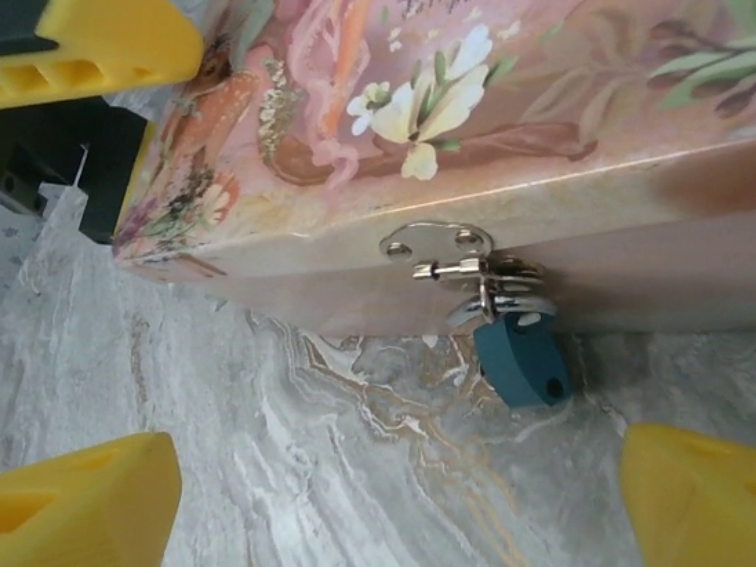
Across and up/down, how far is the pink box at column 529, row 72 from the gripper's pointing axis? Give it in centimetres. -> It's 2.0 cm to the right and 6.1 cm up in the gripper's frame.
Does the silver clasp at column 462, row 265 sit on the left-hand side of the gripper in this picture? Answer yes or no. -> No
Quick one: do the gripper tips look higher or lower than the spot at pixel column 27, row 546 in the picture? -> In the picture, the gripper tips appear higher than the spot at pixel column 27, row 546.
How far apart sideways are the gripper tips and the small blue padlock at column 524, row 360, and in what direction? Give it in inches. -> Something like 1.1 in to the right.
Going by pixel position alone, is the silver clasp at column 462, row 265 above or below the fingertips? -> The silver clasp at column 462, row 265 appears above the fingertips in the picture.
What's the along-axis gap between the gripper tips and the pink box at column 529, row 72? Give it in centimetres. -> Around 2.0 cm forward.
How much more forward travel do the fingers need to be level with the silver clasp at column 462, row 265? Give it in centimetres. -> The silver clasp at column 462, row 265 is 2.1 cm ahead.
